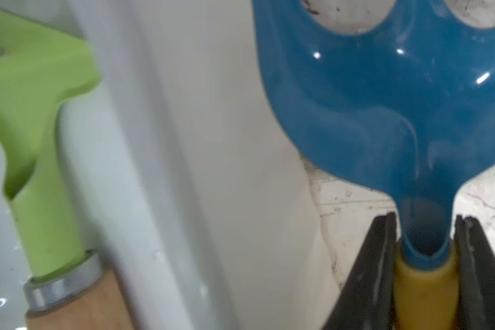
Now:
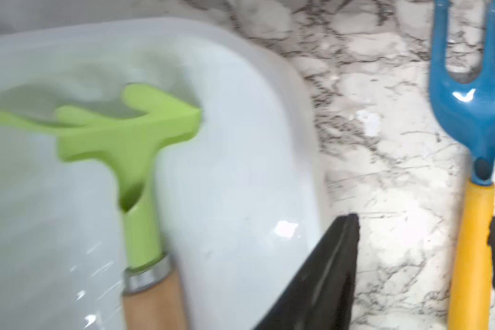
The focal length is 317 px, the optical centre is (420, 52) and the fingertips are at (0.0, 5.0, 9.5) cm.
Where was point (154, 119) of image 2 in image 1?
[38, 61]
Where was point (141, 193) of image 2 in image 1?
[32, 173]
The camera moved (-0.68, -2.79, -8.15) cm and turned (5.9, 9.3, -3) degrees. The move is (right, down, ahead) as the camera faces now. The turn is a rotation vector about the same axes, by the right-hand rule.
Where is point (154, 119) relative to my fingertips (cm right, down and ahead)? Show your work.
Match in image 1: (38, 61)
Lens distortion: small
Corrected for the turn = (38, 61) rotated by (-5.9, -9.3, 3) degrees = (-125, 74)
Disparity in x = -125 - 154 = -279 px
Pixels from centre = -125 - 420 = -545 px
Depth = (focal length * move right - pixels from centre * move ahead) / disparity = (317 * (-0.68) - (-545) * (-8.15)) / (-279) = (-215.56 - 4441.75) / (-279) = -4657.31 / (-279) = 16.7 cm
Right of the camera ≈ -14.1 cm
Down from the camera ≈ 3.3 cm
From the fingertips = (right, down, depth) - fingertips = (-14.1, 3.3, 16.7) - (0.0, 5.0, 9.5) = (-14.1, -1.7, 7.2) cm
Between the fingers? no
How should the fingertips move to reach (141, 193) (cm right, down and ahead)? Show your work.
Match in image 1: (32, 173)
Lens distortion: small
Corrected for the turn = (32, 173) rotated by (-5.9, -9.3, 3) degrees = (-169, 223)
Disparity in x = -169 - 141 = -310 px
Pixels from centre = -169 - 420 = -589 px
Depth = (focal length * move right - pixels from centre * move ahead) / disparity = (317 * (-0.68) - (-589) * (-8.15)) / (-310) = (-215.56 - 4800.35) / (-310) = -5015.91 / (-310) = 16.2 cm
Right of the camera ≈ -14.4 cm
Down from the camera ≈ 6.8 cm
From the fingertips = (right, down, depth) - fingertips = (-14.4, 6.8, 16.2) - (0.0, 5.0, 9.5) = (-14.4, 1.8, 6.7) cm
Between the fingers? no
